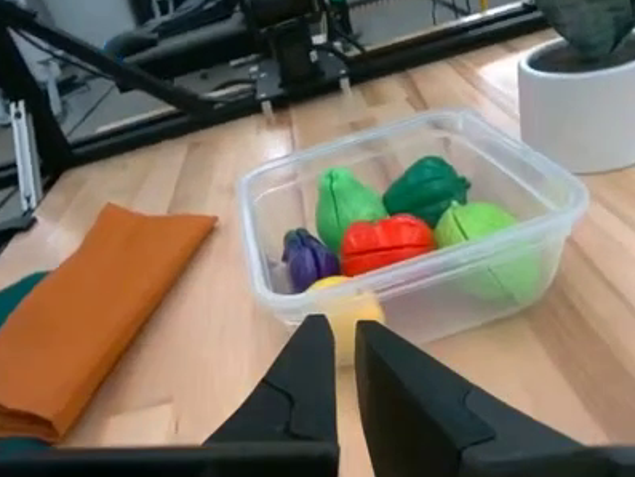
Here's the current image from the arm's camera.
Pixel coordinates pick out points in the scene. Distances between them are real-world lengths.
[request] Please determine how far apart the point at (320, 15) and the point at (115, 319) are.
[reply] roughly 491 millimetres
[request] If I'm looking through this camera, how far away is the point at (173, 375)?
[reply] Looks like 313 millimetres.
[request] From the point at (202, 61), how far is the point at (587, 56)?
[reply] Around 797 millimetres.
[request] Estimate depth: the point at (405, 458).
[reply] Estimated at 72 millimetres.
[request] What's the depth of the point at (31, 64) in this frame?
[reply] It's roughly 656 millimetres from the lens.
[request] What depth would a depth sensor at the camera report for the point at (115, 319)?
[reply] That's 344 millimetres.
[request] Please give distance of the point at (31, 64) from the point at (173, 375).
[reply] About 542 millimetres, straight-line.
